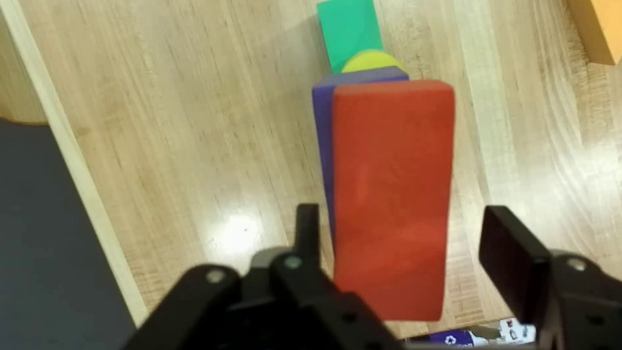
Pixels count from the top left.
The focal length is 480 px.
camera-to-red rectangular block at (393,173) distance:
0.144 metres.
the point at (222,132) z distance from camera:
0.425 metres.
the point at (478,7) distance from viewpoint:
0.378 metres.
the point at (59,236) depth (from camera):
1.625 metres.
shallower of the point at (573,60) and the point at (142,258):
The point at (573,60).
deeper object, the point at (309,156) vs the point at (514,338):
The point at (514,338).
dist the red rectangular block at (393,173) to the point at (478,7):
0.289 metres.
